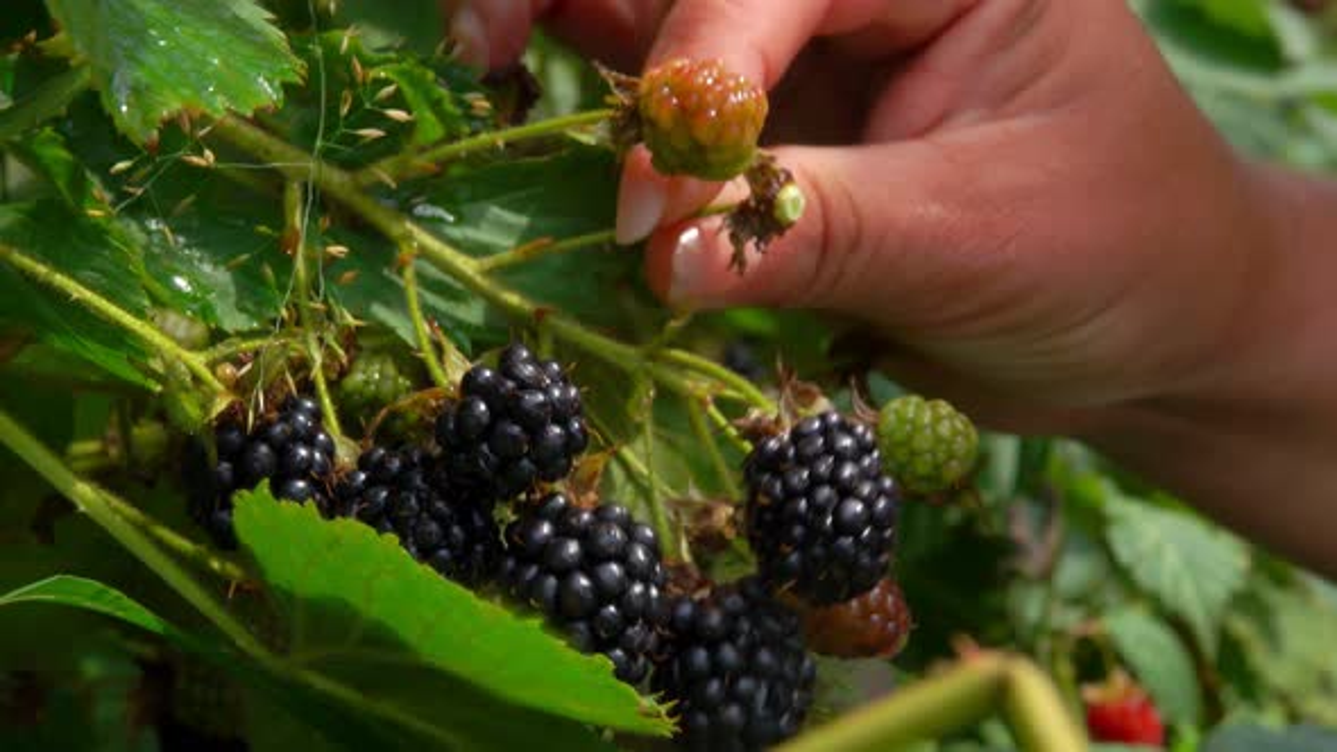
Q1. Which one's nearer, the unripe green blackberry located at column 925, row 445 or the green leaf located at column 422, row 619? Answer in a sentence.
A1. Out of the unripe green blackberry located at column 925, row 445 and the green leaf located at column 422, row 619, closest to the camera is the green leaf.

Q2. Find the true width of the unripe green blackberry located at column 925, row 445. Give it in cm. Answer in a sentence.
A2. The estimated width of the unripe green blackberry located at column 925, row 445 is 1.4 centimeters.

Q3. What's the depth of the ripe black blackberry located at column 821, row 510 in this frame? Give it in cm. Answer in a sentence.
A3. The ripe black blackberry located at column 821, row 510 is at a depth of 36.2 centimeters.

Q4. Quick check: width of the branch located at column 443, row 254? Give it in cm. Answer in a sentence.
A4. The true width of the branch located at column 443, row 254 is 0.4 centimeters.

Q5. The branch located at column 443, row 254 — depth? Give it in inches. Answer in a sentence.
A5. The branch located at column 443, row 254 appears at a camera distance of 15.2 inches.

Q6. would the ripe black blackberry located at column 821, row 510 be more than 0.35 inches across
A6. Yes

